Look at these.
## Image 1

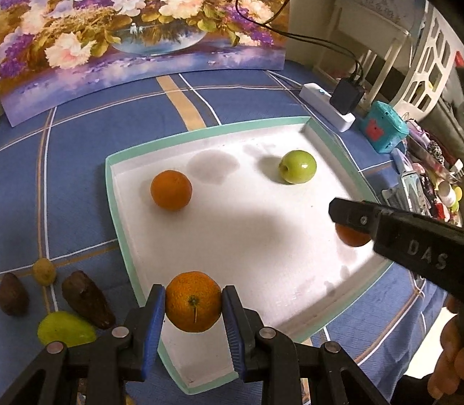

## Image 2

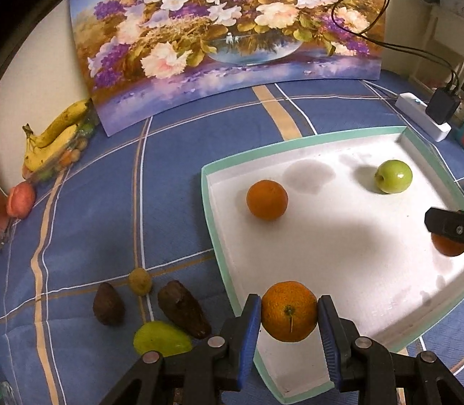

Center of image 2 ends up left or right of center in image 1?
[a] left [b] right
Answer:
[a] left
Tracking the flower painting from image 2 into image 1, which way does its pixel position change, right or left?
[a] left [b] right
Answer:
[a] left
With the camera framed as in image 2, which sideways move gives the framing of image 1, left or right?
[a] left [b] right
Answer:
[b] right
